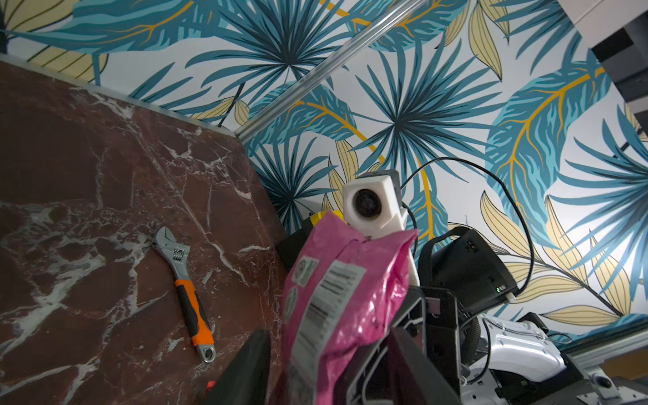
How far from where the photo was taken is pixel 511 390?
1.225ft

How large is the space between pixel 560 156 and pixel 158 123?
0.978 metres

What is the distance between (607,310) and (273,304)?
86.8 cm

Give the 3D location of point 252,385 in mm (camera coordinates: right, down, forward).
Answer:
(-23, 55, 77)

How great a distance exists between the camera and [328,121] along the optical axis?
782 mm

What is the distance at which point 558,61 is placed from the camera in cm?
61.2

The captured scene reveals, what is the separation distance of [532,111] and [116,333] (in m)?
0.949

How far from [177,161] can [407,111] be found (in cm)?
62.1

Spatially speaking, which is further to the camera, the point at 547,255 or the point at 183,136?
the point at 547,255

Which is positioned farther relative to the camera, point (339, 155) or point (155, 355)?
point (339, 155)

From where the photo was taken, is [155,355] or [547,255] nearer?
[155,355]

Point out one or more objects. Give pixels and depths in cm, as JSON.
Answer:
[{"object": "orange-handled wrench", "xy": [188, 296], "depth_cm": 36.1}]

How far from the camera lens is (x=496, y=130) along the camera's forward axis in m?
0.659

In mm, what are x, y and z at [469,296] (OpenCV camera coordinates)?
(127, 76, 207)

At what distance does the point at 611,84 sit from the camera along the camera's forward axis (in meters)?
0.586

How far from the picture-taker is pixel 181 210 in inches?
17.53

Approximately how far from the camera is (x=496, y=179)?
2.124 ft

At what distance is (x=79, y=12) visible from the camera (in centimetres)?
33.9
